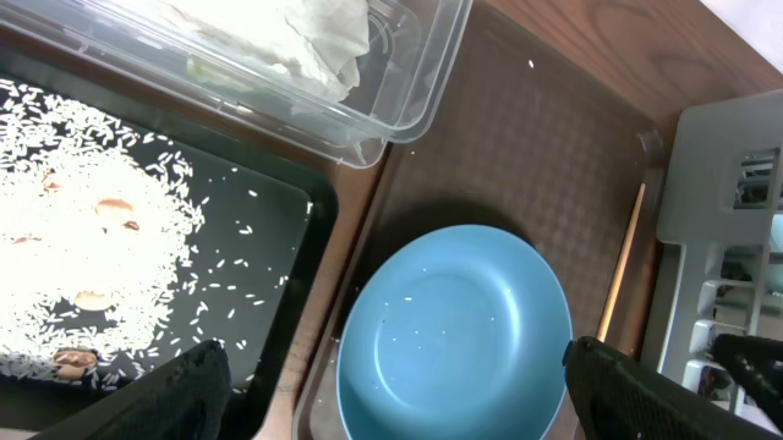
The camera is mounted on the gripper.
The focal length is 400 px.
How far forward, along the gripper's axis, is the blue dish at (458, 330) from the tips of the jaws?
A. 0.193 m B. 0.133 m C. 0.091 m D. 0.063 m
A.
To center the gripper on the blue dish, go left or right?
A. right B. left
A.
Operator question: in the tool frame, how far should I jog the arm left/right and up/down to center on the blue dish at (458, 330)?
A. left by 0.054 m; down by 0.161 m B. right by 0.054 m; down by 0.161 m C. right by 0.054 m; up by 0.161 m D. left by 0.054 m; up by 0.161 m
B.
